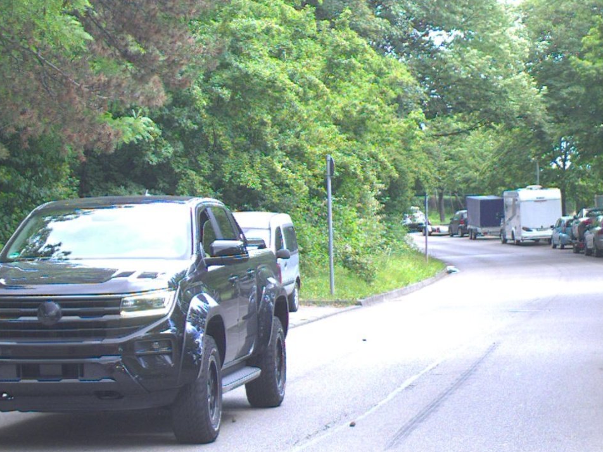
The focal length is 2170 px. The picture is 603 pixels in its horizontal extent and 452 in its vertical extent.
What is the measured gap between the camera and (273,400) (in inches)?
745

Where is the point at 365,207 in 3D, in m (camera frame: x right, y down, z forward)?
(1.41, -0.41, 48.23)

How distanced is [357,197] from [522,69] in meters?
26.4

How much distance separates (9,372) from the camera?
1525cm

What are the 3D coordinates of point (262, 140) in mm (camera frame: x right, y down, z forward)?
(-849, -1838, 47057)

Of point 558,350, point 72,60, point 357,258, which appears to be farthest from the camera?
point 357,258

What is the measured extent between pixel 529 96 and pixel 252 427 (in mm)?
63917

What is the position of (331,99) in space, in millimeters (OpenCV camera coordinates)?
(661, -2754, 47775)

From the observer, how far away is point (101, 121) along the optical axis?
31919mm

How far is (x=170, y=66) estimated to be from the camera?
3160 cm

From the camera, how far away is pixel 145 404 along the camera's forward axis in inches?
602

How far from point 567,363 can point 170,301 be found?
380 inches

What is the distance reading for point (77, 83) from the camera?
33520mm

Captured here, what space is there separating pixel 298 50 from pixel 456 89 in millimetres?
27680

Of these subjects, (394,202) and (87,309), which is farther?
(394,202)

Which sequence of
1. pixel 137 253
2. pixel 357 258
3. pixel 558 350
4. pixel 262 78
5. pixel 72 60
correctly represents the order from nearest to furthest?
pixel 137 253 → pixel 558 350 → pixel 72 60 → pixel 262 78 → pixel 357 258

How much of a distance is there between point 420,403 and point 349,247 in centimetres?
2455

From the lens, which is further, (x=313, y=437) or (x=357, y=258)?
(x=357, y=258)

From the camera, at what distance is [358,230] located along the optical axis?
4983 cm

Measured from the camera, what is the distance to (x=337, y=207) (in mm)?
48147

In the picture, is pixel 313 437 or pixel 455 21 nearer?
pixel 313 437

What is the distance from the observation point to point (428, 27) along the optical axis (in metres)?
75.1

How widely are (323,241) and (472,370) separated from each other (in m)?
23.8
